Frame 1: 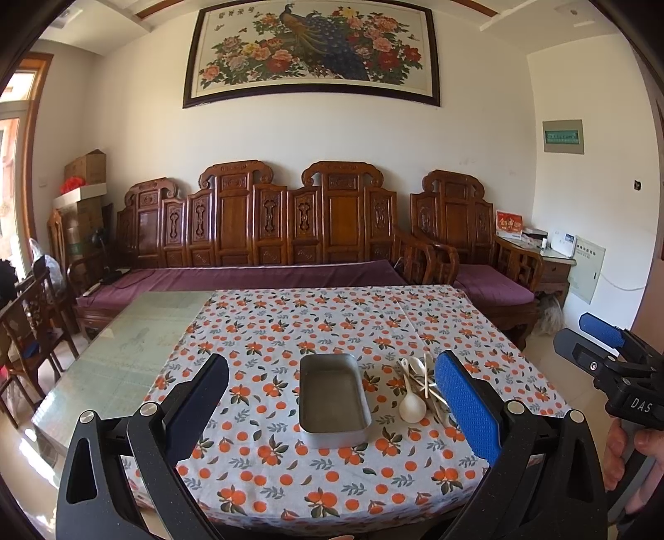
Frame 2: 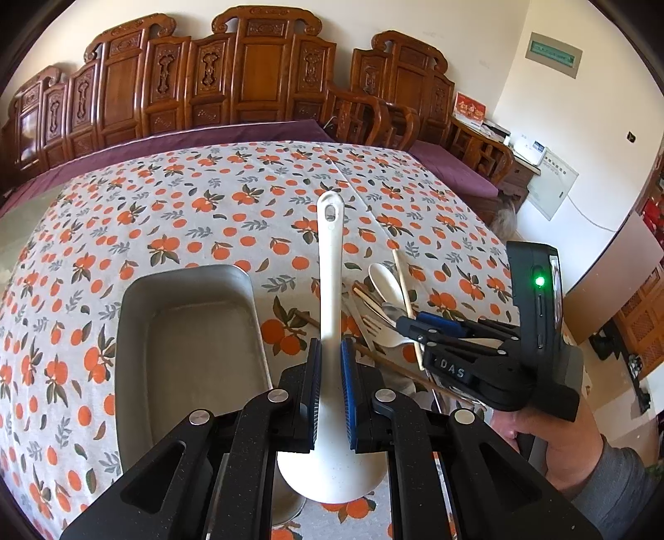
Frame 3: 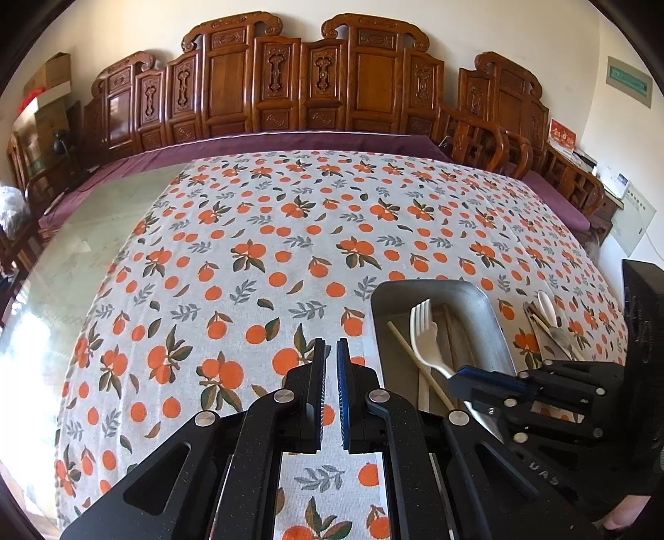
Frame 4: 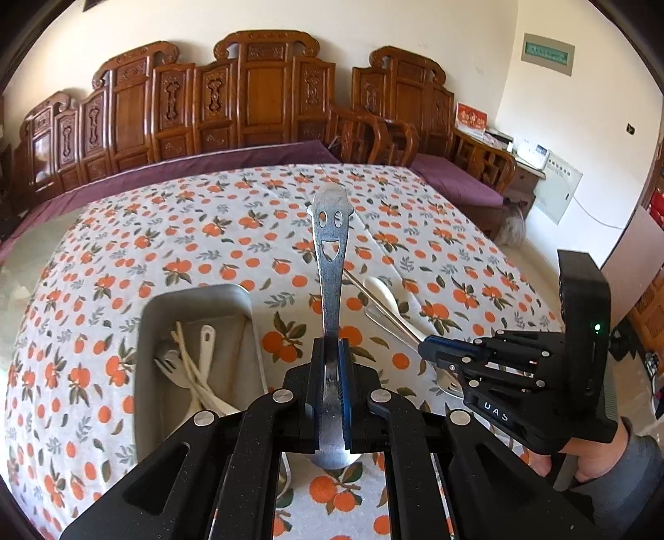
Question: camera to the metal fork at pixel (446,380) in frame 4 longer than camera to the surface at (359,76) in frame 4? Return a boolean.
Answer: False

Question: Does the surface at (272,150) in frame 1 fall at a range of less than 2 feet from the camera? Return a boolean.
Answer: False

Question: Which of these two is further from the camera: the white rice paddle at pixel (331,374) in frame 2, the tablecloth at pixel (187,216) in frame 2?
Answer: The tablecloth.

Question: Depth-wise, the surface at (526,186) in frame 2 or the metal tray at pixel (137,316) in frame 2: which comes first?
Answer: The metal tray at pixel (137,316) in frame 2.

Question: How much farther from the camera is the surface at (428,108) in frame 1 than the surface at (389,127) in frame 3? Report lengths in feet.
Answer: 1.1 feet.

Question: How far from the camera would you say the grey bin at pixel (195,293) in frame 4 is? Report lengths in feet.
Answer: 0.8 feet.

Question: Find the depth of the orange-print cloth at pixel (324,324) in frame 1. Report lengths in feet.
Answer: 2.5 feet.

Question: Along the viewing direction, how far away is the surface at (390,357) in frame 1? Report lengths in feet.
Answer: 2.0 feet.

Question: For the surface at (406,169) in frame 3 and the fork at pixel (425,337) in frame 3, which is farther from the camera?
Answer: The surface at (406,169) in frame 3.

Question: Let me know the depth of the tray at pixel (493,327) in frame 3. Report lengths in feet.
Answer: 0.7 feet.

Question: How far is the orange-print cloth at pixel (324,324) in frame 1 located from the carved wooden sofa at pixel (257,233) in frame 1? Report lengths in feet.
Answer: 3.3 feet.

